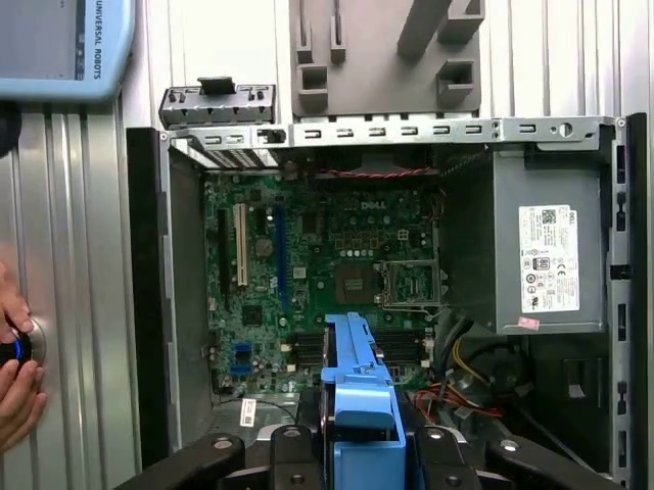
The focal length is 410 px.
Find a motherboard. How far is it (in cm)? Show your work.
Position in the image: (302, 249)
Opposite edges: (207, 285), (439, 281)
Apparent size = √((439 − 207)² + (285 − 281)²) = 232 px
Physical size ≈ 24.6 cm
Distance from the camera = focal length × physical size / apparent size = 410 × 24.6 / 232 = 43.5 cm
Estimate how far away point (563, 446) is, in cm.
34.2
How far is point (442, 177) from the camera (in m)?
0.412
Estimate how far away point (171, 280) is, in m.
0.284
